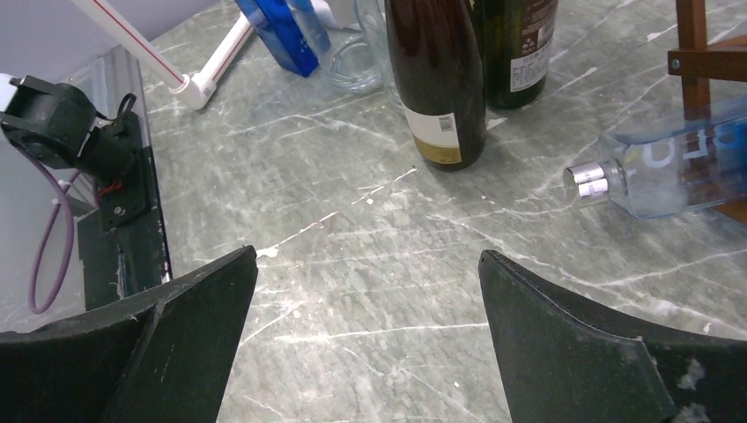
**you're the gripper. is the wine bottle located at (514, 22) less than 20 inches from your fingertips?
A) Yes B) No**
A) Yes

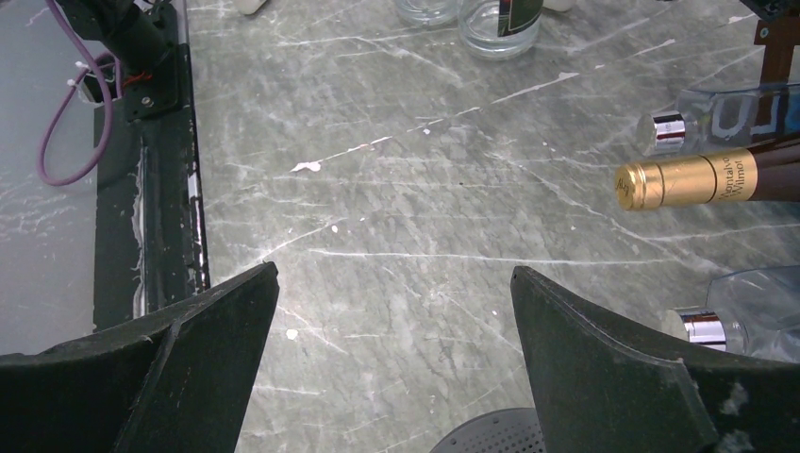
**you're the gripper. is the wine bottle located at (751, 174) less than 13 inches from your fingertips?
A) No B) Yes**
B) Yes

